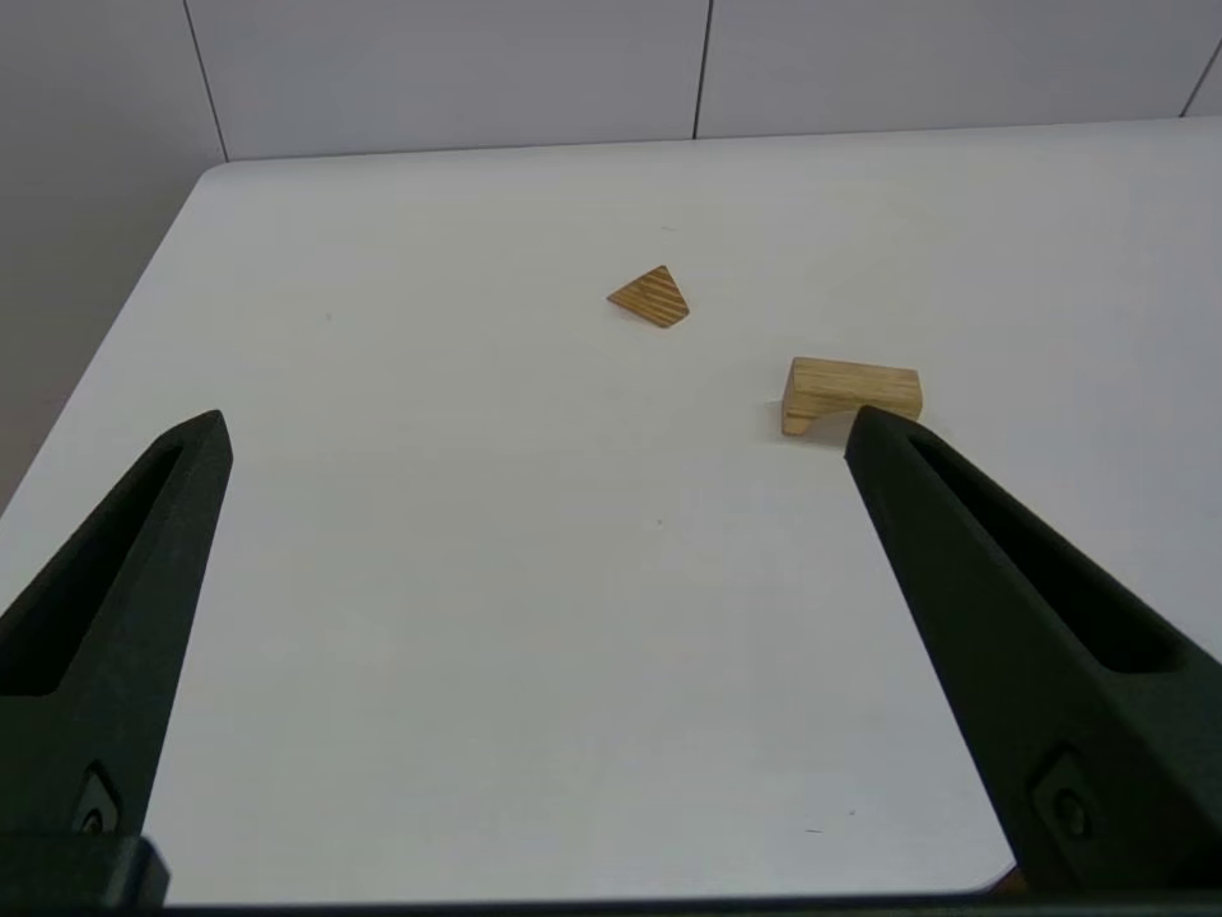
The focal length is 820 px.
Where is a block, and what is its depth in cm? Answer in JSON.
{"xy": [831, 386], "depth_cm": 40.1}
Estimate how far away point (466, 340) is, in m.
0.49
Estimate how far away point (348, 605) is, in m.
0.35
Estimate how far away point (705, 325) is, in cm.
49.6
